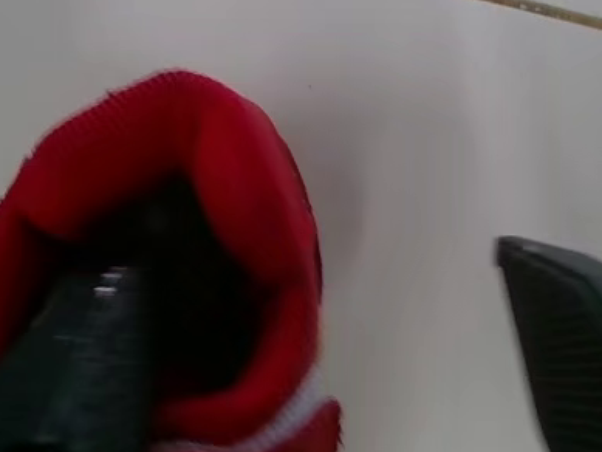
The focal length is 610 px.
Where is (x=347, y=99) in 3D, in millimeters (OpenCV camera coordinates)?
(11, -29, 138)

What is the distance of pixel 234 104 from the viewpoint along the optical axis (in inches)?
3.58

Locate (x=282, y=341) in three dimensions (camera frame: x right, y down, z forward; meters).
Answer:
(-0.003, 0.016, 0.085)

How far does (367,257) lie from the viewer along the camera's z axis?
0.394ft

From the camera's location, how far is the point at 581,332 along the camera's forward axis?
74 millimetres

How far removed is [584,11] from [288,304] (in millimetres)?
107

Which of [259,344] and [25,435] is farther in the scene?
[259,344]

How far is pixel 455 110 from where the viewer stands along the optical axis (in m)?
0.14

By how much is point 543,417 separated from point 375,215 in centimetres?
5.5

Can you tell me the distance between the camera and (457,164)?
131 millimetres

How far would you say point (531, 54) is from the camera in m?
0.14

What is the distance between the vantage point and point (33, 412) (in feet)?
0.19

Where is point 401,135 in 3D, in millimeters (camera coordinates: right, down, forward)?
(22, -20, 134)

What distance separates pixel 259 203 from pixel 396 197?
1.88 inches

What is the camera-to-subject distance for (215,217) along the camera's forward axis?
9.0 cm

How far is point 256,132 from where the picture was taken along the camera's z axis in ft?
0.29

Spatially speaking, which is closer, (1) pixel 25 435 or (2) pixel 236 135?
(1) pixel 25 435

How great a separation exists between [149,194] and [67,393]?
4.3 cm

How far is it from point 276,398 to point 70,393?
0.097 ft

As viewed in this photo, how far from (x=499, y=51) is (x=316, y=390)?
0.09m
